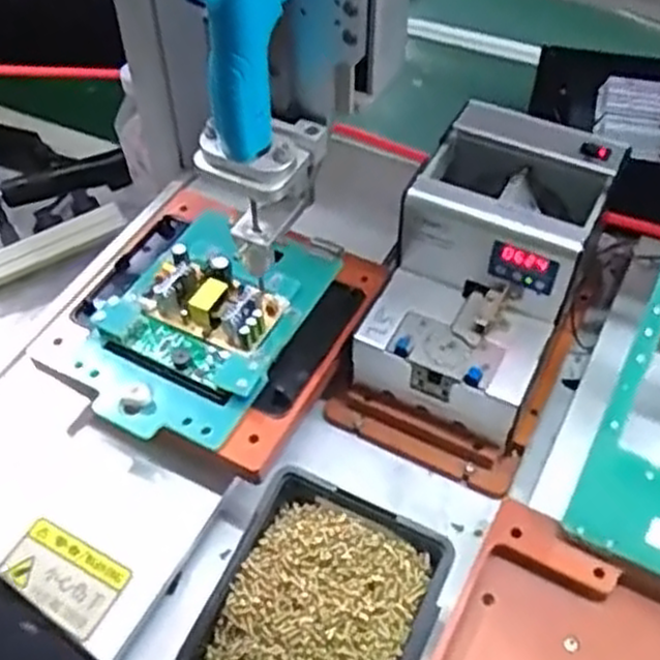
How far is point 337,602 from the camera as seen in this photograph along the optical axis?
0.479 metres

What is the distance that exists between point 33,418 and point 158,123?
307 millimetres

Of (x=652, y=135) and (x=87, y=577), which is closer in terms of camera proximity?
(x=87, y=577)

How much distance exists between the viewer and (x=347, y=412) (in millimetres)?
616

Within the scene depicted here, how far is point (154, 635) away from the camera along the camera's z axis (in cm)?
51.5

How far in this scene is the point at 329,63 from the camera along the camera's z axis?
0.465 meters

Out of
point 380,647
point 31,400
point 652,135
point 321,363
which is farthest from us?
point 652,135

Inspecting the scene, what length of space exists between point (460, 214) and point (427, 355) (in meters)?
0.098

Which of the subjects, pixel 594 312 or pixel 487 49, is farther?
pixel 487 49

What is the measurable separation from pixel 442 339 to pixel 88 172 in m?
0.524

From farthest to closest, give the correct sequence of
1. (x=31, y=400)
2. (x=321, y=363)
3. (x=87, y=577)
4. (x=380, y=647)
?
(x=31, y=400) > (x=321, y=363) > (x=87, y=577) > (x=380, y=647)

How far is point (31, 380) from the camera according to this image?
63.6 centimetres

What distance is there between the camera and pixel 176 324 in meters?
0.584

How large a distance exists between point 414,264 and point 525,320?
9.0 centimetres

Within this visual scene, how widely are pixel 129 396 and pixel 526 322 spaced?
27.5 centimetres

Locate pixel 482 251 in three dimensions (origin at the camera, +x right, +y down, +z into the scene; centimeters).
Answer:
(10.5, -5.4, 56.1)

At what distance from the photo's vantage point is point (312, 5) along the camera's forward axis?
0.440 meters

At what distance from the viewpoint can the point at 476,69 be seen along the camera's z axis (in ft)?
3.750

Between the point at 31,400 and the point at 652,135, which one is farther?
the point at 652,135

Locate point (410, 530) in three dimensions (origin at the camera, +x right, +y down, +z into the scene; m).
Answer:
(0.048, 0.121, 0.500)

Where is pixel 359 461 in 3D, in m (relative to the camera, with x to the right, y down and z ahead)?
(0.021, 0.097, 0.603)

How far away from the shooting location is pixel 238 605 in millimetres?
481

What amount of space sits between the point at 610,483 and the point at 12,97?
0.955 metres
